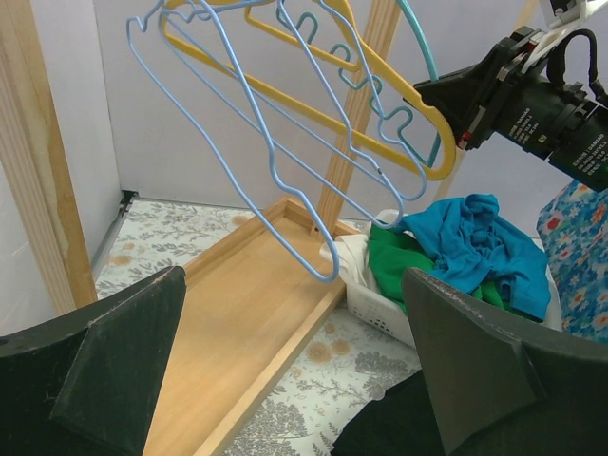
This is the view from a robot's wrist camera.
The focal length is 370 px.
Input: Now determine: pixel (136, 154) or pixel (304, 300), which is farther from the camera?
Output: pixel (136, 154)
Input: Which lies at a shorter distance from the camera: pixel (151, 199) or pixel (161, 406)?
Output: pixel (161, 406)
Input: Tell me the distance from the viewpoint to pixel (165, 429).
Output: 46.9 cm
